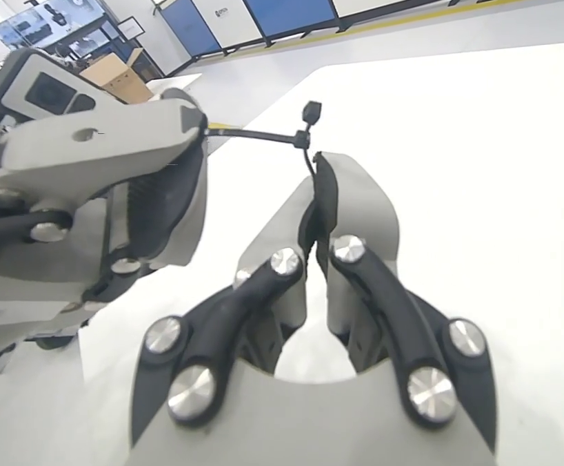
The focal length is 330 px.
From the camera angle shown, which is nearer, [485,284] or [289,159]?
[485,284]

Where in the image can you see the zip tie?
(253,133)

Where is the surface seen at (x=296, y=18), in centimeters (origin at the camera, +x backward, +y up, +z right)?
(-299.2, 231.7, 16.8)

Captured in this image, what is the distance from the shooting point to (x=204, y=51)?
4.472 meters

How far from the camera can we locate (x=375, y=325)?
0.081m

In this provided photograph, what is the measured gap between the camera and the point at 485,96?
30.0cm

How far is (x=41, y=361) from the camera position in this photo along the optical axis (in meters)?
1.766

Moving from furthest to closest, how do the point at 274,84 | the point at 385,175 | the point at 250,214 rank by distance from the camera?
the point at 274,84 > the point at 250,214 > the point at 385,175

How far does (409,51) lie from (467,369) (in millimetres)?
2284

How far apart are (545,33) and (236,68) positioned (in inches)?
117.93

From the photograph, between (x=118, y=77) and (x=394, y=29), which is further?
(x=394, y=29)

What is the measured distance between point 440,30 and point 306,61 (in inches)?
45.06

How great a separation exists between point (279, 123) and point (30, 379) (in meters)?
1.839

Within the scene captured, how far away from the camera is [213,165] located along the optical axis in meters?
0.540

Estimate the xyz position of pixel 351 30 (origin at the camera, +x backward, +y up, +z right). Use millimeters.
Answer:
(-2510, 1869, 658)

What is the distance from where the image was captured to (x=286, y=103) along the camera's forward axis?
1.855 feet

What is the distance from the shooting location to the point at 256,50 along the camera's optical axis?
3.570 m

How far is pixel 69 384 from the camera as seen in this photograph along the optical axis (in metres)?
1.547
